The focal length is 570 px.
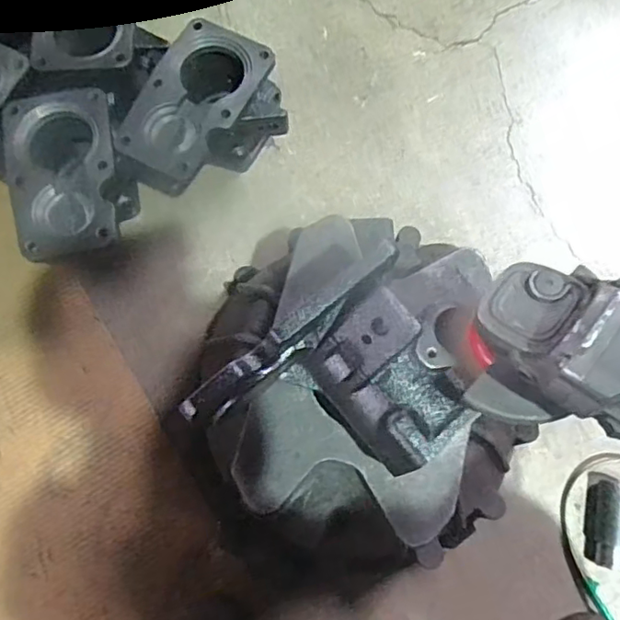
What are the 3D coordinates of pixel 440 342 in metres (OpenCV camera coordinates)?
(0.087, 0.022, 0.384)

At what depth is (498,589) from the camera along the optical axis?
0.602 m

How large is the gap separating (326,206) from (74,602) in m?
0.520

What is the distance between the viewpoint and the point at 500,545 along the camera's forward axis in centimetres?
61.4

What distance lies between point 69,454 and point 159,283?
0.711 feet

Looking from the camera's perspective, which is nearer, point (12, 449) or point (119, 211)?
point (12, 449)

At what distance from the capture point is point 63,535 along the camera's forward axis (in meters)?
0.604

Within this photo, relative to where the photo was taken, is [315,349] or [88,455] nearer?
[315,349]

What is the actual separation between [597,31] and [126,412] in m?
0.806

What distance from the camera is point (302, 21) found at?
0.800m

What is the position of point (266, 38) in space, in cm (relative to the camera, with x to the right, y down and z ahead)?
(-6.0, -37.5, 78.9)

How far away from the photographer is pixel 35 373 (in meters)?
0.655

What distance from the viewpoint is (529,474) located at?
63.3 cm

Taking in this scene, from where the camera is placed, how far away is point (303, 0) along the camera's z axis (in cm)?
81.0

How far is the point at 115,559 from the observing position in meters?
0.602

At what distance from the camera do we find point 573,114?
762 millimetres

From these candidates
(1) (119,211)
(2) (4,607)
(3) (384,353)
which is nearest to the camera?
(3) (384,353)

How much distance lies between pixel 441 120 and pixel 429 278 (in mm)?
345

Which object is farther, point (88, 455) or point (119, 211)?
point (119, 211)

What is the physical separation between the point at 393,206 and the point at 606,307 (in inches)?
18.49

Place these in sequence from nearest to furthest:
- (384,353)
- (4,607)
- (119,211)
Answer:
1. (384,353)
2. (4,607)
3. (119,211)

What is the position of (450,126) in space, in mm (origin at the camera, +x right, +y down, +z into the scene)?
(186, -243, 759)

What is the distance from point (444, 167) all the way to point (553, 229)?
15.7 cm
